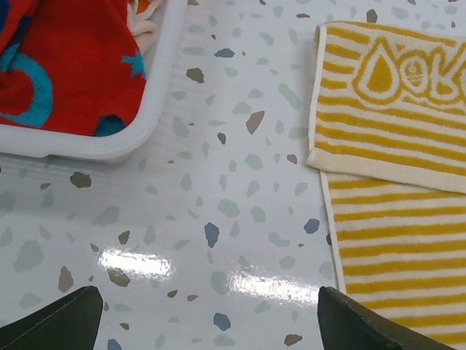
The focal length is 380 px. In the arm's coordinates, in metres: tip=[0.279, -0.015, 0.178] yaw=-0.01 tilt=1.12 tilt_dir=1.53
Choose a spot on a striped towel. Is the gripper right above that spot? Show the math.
Striped towel: at (421, 127)
Spot straight below the gripper: (203, 319)
Gap right in the image ≈ 0.204 m
Gap up in the image ≈ 0.177 m
Image right, in the arm's axes = (cos(yaw), sin(yaw)) = (cos(-0.01), sin(-0.01)) = (1.000, -0.010)
Image up, in the arm's axes = (-sin(yaw), cos(yaw)) = (0.010, 1.000)
Move = gap right × image right + gap up × image up = 0.204 × (1.000, -0.010) + 0.177 × (0.010, 1.000) = (0.206, 0.175) m
Target = tip + move = (0.279, -0.015) + (0.206, 0.175) = (0.485, 0.160) m
Distance to move = √(0.206² + 0.175²) = 0.270 m
Lined up (within 0.02 m)? 0.270 ≥ 0.02, so no
